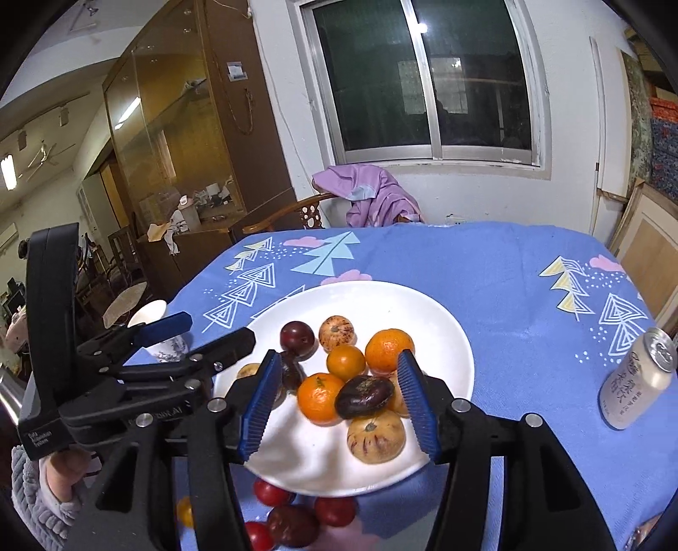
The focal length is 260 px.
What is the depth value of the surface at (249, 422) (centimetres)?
The surface at (249, 422) appears at a camera distance of 7.2 cm.
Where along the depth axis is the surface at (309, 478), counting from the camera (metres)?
From the viewpoint of this photo, the surface at (309, 478) is 0.161 m away.
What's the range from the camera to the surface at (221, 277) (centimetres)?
The estimated depth of the surface at (221, 277) from the camera is 50.5 cm.
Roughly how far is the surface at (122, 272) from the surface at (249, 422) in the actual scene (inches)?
The 3D distance between the surface at (122, 272) and the surface at (249, 422) comes to 85.0 in.
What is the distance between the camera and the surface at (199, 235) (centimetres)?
The surface at (199, 235) has a depth from the camera of 109.2 cm.
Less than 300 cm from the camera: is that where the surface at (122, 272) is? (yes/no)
Yes.
